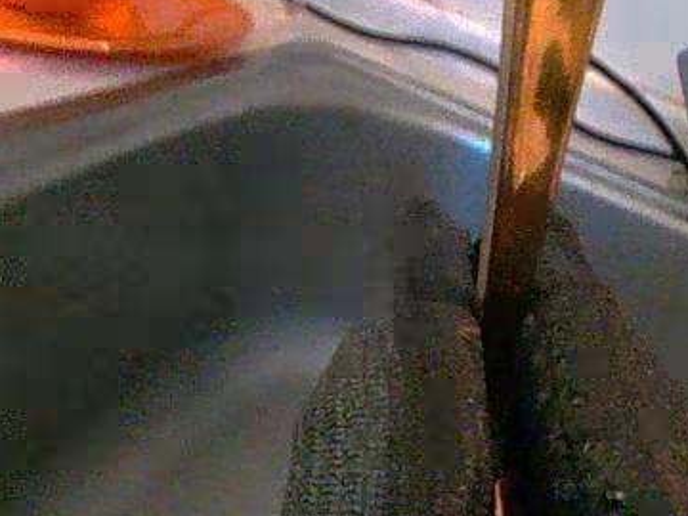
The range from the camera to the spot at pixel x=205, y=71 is 38.3 centimetres.
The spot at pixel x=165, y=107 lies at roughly 33.8 centimetres from the camera.
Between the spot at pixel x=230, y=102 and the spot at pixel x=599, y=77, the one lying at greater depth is the spot at pixel x=599, y=77.
